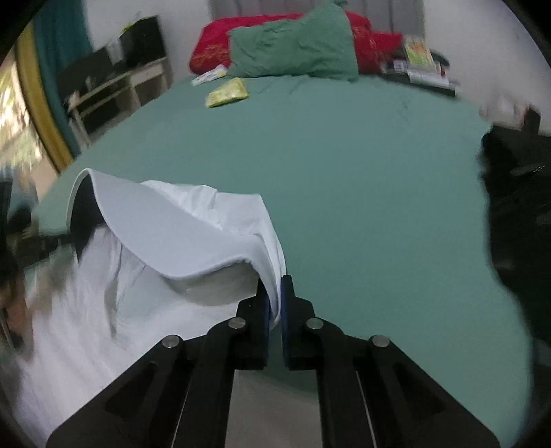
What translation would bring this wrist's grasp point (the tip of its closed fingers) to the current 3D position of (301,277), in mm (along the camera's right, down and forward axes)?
(19, 2, 30)

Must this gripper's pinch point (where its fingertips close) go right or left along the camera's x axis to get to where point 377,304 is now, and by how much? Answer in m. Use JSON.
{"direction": "right", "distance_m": 0.075}

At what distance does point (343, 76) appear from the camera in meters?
0.56

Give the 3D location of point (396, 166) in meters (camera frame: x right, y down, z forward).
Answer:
(0.158, -0.081, 0.235)

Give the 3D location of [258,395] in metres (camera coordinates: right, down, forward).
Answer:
(-0.011, 0.110, 0.107)

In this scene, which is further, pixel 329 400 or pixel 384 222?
pixel 384 222

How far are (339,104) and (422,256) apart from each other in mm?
379

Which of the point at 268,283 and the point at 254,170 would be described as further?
the point at 254,170

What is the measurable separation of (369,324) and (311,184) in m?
0.15

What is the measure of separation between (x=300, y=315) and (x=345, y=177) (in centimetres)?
18.6

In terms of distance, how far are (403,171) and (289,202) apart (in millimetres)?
156

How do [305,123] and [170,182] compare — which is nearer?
[170,182]

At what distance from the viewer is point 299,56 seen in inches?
22.75

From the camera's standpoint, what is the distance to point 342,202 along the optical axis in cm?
20.4

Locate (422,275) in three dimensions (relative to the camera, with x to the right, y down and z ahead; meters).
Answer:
(0.123, 0.039, 0.143)

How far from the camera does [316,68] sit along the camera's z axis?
0.58 meters

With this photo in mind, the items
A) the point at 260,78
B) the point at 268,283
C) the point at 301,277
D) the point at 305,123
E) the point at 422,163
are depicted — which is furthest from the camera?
the point at 260,78

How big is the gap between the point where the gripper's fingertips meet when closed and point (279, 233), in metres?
0.07

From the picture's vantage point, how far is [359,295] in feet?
0.47

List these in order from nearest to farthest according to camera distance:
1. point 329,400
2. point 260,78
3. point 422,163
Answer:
point 329,400
point 422,163
point 260,78

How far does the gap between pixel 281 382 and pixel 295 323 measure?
72 millimetres

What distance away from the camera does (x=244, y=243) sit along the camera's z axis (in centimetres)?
11.4

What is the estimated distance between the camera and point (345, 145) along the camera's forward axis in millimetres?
272

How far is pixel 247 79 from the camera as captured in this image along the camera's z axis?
2.247 ft

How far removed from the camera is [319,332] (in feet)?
0.23

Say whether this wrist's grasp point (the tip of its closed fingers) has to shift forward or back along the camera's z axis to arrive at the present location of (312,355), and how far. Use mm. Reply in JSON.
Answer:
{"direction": "back", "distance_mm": 66}

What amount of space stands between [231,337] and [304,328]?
0.03 meters
